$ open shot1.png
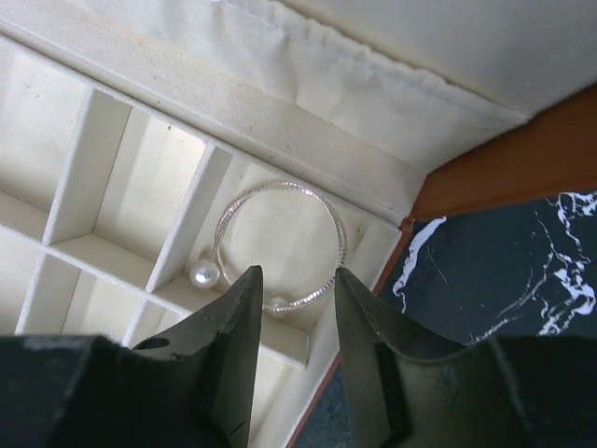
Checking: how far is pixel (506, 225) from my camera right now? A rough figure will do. 20 centimeters
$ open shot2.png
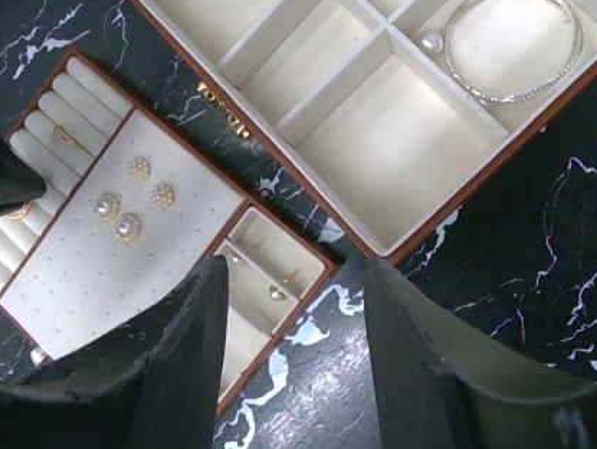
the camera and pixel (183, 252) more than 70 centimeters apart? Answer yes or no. no
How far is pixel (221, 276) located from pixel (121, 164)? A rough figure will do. 22 centimeters
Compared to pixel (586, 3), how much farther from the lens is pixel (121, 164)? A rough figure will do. 5 centimeters
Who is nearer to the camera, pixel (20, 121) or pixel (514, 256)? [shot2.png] pixel (514, 256)
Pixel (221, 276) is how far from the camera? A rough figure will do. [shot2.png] 13 centimeters
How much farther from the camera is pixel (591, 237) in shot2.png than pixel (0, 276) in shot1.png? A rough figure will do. 8 centimeters
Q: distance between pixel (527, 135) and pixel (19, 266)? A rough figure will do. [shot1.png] 25 centimeters
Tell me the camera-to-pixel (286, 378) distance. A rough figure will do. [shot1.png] 21 centimeters
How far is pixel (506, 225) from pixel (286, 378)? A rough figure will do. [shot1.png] 15 centimeters
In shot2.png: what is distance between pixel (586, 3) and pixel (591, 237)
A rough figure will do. 12 centimeters
